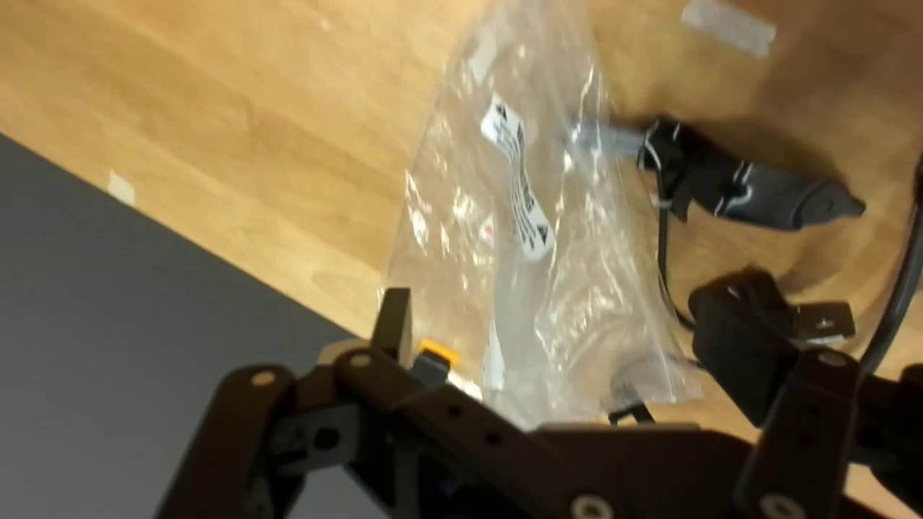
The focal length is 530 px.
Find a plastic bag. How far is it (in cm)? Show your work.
Pixel: (523, 262)
Edges: (394, 251), (642, 187)
Span in pixels = √((642 − 394)² + (251 − 187)²) = 256 px
True span ≈ 16.7 cm
Depth = focal length × true span ÷ span in pixels = 530 × 16.7 ÷ 256 = 34.6 cm
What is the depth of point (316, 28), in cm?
30.3
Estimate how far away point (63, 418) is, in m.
0.44
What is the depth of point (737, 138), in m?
0.26
